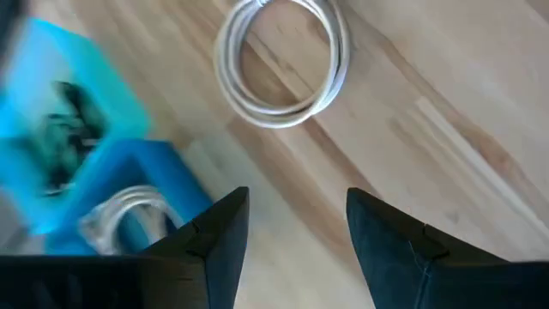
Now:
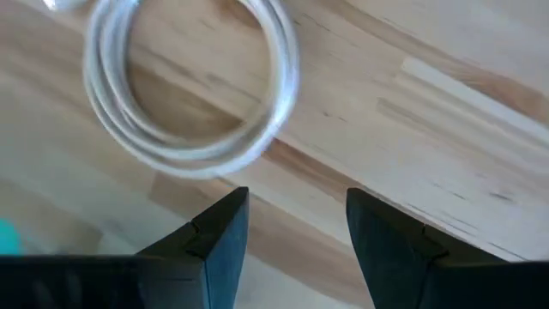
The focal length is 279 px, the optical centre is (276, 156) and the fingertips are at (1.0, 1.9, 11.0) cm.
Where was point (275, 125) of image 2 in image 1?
[316, 111]
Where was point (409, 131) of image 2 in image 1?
[405, 149]
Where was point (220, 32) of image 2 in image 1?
[305, 40]
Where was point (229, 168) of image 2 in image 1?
[278, 125]
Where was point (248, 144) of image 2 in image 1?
[295, 116]
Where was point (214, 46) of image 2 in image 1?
[298, 48]
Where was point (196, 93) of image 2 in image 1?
[276, 73]
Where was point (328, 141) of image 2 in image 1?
[348, 134]
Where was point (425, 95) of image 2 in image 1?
[425, 128]
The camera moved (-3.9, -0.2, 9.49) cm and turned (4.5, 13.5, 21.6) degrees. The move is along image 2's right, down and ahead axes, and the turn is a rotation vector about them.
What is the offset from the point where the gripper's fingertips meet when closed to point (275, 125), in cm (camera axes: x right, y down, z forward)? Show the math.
Match in image 1: (316, 111)
Lens distortion: small
Corrected for the turn = (316, 111) rotated by (-4.5, -13.5, -21.6) degrees = (236, 134)
Parallax in x = 236 - 275 = -39 px
Pixels from centre = 236 - 276 = -40 px
Depth = (focal length × move right - pixels from centre × move ahead) / parallax = (279 × (-3.9) - (-40) × 9.49) / (-39) = (-1088.1 - (-379.6)) / (-39) = -708.5 / (-39) = 18.2 cm
Right of the camera = (x - centre x) × depth / focal length = (275 - 276) × 18.2 / 279 = -0.1 cm
Down from the camera = (y - centre y) × depth / focal length = (125 - 156) × 18.2 / 279 = -2.0 cm
From the fingertips = (right, down, depth) - fingertips = (-0.1, -2.0, 18.2) - (1.0, 1.9, 11.0) = (-1.1, -3.9, 7.2) cm
Would the fingertips close on that exact spot? no
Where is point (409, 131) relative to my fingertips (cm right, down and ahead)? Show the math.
Match in image 1: (405, 149)
Lens distortion: small
Corrected for the turn = (405, 149) rotated by (-4.5, -13.5, -21.6) degrees = (326, 138)
Parallax in x = 326 - 409 = -83 px
Pixels from centre = 326 - 276 = 50 px
Depth = (focal length × move right - pixels from centre × move ahead) / parallax = (279 × (-3.9) - 50 × 9.49) / (-83) = (-1088.1 - 474.5) / (-83) = -1562.6 / (-83) = 18.8 cm
Right of the camera = (x - centre x) × depth / focal length = (409 - 276) × 18.8 / 279 = 9.0 cm
Down from the camera = (y - centre y) × depth / focal length = (131 - 156) × 18.8 / 279 = -1.7 cm
From the fingertips = (right, down, depth) - fingertips = (9.0, -1.7, 18.8) - (1.0, 1.9, 11.0) = (8.0, -3.6, 7.8) cm
Would the fingertips close on that exact spot? no
